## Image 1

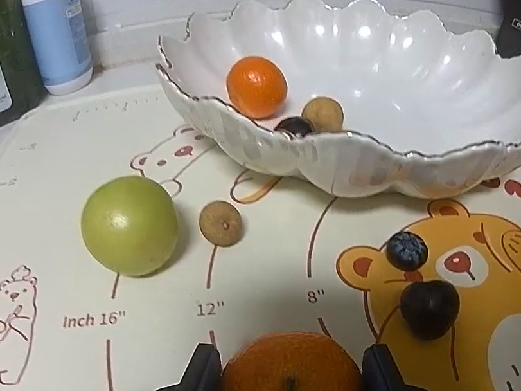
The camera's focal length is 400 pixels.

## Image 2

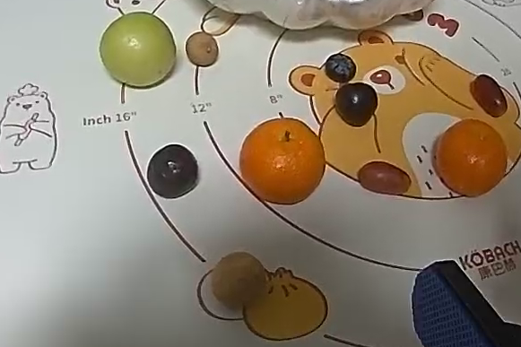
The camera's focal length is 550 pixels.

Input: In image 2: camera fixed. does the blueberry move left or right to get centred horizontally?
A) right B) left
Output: B) left
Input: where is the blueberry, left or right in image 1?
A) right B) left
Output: A) right
